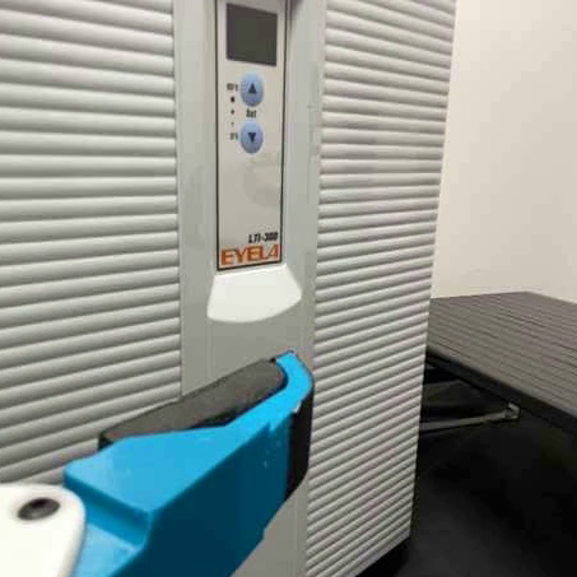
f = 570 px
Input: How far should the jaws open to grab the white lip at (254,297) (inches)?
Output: 0.9 in
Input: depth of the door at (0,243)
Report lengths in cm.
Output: 18.3 cm
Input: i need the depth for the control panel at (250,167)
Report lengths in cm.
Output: 23.8 cm
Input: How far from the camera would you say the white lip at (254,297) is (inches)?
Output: 9.8 in
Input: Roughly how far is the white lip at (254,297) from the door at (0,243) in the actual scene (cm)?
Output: 11.0 cm
